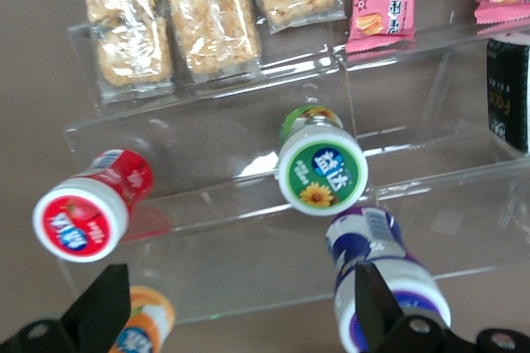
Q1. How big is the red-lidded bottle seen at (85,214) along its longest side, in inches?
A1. 3.7 inches

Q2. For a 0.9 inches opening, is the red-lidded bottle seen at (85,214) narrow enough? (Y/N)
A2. N

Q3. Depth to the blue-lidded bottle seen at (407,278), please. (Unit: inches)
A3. 7.2 inches

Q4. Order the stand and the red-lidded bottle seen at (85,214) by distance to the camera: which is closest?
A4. The red-lidded bottle

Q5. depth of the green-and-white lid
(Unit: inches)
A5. 9.1 inches

